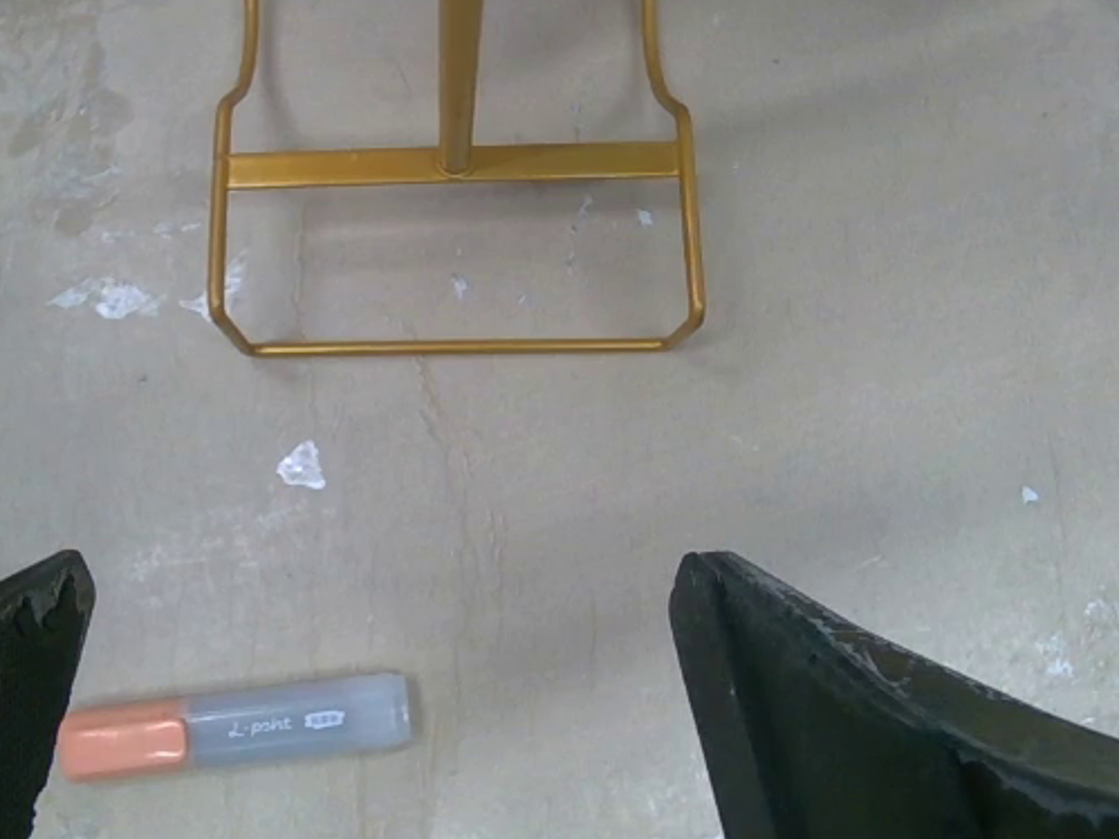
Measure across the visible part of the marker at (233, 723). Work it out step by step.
Physical size ≈ 2.3 cm
Endpoints: (230, 692), (238, 764)
Size in the image = sqrt((238 - 230)^2 + (764 - 692)^2) = 72 px
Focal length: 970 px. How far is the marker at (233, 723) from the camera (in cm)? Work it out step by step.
Distance from the camera = focal length * physical size / size in the image = 970 * 2.3 / 72 = 31.0 cm
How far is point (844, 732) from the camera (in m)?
0.099
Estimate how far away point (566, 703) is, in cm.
32.7
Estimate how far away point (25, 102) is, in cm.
36.1
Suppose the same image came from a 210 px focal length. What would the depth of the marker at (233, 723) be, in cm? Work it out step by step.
Distance from the camera = focal length * physical size / size in the image = 210 * 2.3 / 72 = 6.7 cm
